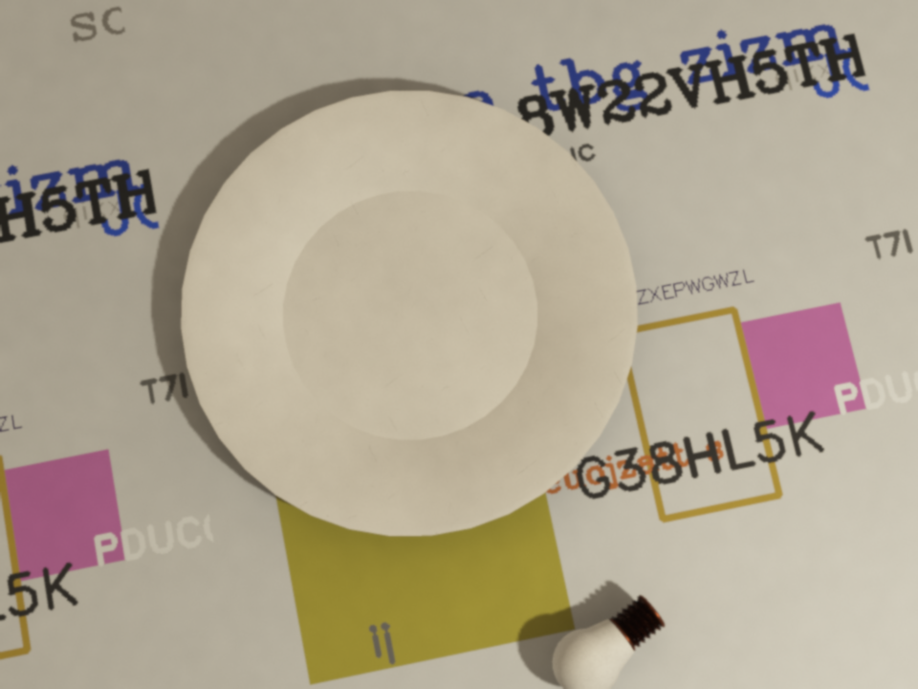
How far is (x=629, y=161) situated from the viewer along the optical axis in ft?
2.289

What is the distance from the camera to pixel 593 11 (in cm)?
71.2

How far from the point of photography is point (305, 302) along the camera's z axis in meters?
0.680

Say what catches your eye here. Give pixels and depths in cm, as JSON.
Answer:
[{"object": "plate", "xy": [409, 313], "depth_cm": 67.9}]

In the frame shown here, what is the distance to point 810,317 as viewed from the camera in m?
0.684

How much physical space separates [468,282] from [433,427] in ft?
0.213

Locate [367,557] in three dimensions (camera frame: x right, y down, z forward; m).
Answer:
(-0.038, 0.089, 0.662)

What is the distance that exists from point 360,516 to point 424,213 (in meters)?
0.136

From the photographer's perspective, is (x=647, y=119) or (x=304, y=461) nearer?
(x=304, y=461)

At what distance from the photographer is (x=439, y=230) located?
0.687 meters

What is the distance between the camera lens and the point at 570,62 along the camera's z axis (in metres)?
0.707

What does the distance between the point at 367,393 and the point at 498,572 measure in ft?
0.308

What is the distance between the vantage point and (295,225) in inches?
26.88

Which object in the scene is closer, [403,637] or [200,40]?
[403,637]

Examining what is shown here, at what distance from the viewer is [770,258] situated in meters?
0.689

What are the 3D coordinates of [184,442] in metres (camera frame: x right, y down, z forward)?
(-0.117, 0.042, 0.671)

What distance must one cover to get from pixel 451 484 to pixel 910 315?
0.214 metres
